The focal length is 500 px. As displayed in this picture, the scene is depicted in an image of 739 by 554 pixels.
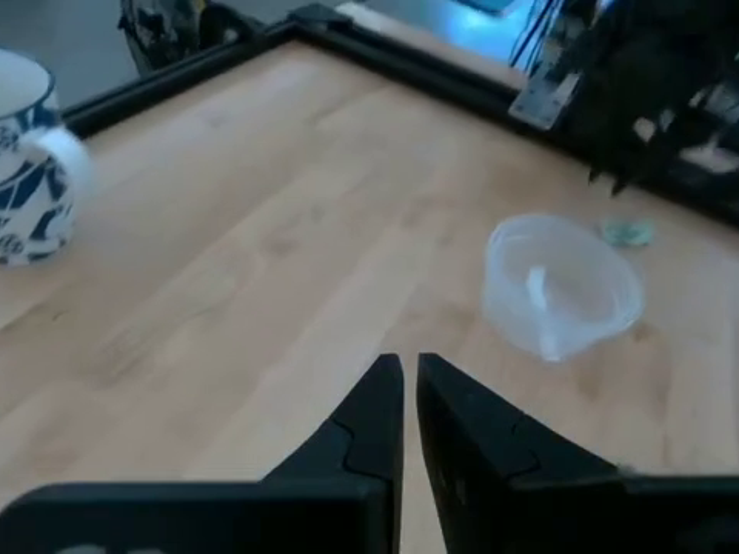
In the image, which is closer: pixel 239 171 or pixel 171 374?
pixel 171 374

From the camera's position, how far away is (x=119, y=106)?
43.4 cm

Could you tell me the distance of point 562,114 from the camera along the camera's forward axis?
0.560 metres

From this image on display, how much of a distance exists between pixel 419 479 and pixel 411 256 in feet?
0.577

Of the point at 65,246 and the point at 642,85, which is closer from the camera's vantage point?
the point at 65,246

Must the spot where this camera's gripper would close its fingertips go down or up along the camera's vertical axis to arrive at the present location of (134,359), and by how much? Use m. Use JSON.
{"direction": "down", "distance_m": 0.028}

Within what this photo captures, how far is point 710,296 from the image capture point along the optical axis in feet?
1.420

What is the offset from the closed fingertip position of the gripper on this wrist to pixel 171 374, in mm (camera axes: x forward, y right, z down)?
(174, -122, 36)

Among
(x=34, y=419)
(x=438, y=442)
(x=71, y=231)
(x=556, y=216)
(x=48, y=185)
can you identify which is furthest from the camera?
(x=556, y=216)

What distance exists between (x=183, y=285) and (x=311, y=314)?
3.44 inches

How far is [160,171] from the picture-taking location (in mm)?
404

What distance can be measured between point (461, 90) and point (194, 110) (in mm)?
298

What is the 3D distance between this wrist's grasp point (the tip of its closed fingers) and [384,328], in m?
0.229

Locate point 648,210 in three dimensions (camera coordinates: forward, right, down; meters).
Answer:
(0.509, 0.283, -0.068)

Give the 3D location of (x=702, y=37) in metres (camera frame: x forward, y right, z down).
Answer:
(0.361, 0.239, -0.172)

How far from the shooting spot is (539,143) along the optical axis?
559mm

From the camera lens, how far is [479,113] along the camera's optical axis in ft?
1.880

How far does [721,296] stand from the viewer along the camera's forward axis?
1.431ft

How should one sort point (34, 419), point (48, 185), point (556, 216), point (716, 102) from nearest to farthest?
point (34, 419)
point (48, 185)
point (716, 102)
point (556, 216)

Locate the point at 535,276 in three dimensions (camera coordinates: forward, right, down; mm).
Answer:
(378, 124, -1)

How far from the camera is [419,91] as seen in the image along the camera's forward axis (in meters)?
0.588

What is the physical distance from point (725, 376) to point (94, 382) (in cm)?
42.8

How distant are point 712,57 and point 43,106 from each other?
0.431m

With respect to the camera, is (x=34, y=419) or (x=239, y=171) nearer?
(x=34, y=419)

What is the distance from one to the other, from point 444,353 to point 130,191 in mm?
266

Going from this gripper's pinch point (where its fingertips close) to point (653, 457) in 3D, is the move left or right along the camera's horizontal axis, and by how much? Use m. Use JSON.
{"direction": "right", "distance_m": 0.168}

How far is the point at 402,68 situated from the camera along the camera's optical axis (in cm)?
59.0
